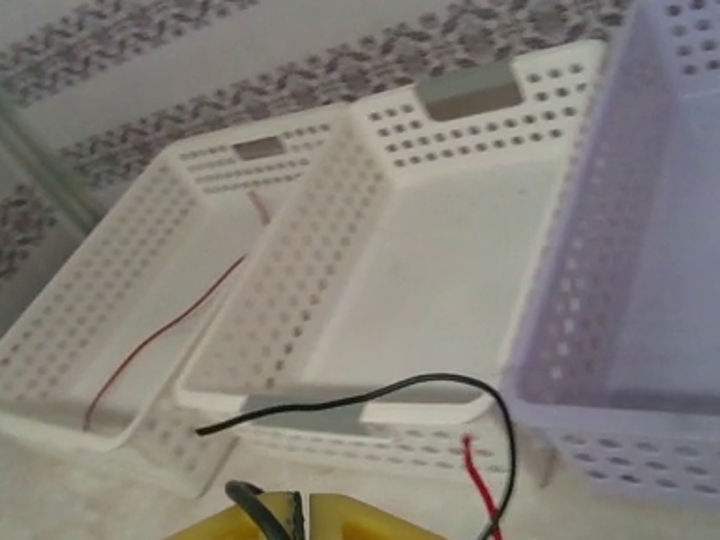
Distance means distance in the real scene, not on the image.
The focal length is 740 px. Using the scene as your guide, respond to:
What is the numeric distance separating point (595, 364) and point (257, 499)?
32.7cm

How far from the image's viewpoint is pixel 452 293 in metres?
0.502

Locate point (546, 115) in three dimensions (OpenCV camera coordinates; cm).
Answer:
(13.1, -10.9, 52.9)

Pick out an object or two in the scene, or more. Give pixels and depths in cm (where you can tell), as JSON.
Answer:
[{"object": "lilac basket", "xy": [582, 360], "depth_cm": 37.3}, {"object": "black cable", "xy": [394, 389]}]

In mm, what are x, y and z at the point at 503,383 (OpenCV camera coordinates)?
(61, 48, 321)

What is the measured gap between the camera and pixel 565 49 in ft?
1.611

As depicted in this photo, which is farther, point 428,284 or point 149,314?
point 149,314

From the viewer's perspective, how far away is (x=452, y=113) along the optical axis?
1.842ft

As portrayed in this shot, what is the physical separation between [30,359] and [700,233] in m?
0.532

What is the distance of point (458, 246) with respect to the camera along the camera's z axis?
0.535 meters

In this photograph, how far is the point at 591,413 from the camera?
0.292 m

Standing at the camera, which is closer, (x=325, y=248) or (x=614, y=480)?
(x=614, y=480)

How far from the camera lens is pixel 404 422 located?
333mm

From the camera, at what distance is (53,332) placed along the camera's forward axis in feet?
2.129

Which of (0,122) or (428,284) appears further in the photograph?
(0,122)

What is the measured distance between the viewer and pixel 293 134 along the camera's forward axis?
65.5cm

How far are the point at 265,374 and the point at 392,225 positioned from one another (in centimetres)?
16.9

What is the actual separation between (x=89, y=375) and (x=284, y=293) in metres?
0.256
